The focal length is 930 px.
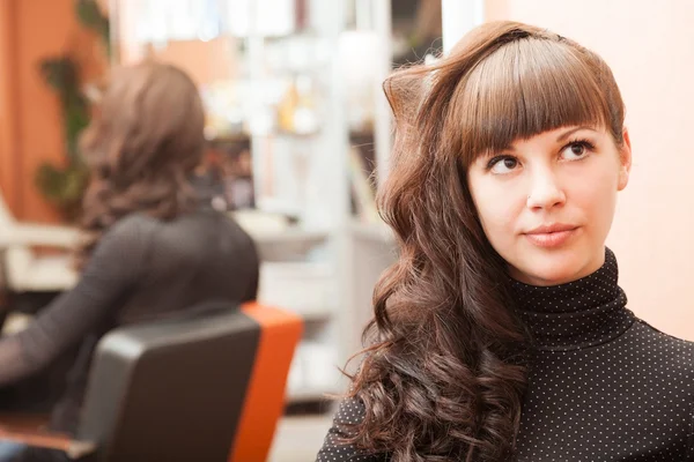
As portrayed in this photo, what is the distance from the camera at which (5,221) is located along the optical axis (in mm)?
4918

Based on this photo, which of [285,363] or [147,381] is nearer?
[147,381]

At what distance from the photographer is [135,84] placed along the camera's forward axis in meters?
2.63

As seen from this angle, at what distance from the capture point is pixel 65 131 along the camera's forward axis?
22.4 feet

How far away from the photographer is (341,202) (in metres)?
4.47

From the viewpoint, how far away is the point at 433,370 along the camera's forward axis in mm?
1135

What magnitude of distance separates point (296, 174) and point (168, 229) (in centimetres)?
236

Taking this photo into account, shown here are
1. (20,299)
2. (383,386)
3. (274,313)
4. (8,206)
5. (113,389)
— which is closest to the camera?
(383,386)

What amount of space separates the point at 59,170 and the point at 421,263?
5928 millimetres

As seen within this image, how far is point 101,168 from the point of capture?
2.72 m

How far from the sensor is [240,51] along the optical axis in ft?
15.6

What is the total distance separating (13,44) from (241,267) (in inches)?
193

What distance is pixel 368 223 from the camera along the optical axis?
163 inches

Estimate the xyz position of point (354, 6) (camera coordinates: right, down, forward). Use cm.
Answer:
(3, -104, 427)

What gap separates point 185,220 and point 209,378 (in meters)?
0.55

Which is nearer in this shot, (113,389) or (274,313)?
(113,389)

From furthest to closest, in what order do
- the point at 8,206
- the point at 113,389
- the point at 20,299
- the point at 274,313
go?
the point at 8,206, the point at 20,299, the point at 274,313, the point at 113,389

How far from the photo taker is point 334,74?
175 inches

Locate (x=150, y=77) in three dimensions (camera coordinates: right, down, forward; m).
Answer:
(-0.56, -0.44, 2.64)

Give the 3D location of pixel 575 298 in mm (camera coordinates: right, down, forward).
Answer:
(268, 79, 1087)

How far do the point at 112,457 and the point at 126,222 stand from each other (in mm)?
688

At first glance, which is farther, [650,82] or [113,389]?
[113,389]

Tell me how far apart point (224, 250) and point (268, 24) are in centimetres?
222
